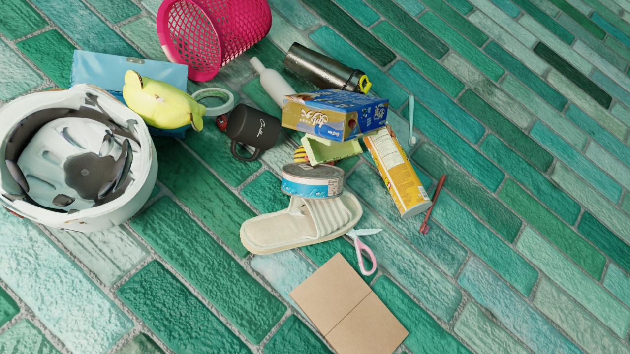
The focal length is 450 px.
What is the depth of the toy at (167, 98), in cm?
82.5
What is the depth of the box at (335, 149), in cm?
100.0
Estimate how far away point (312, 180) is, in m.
0.909
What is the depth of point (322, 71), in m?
1.079
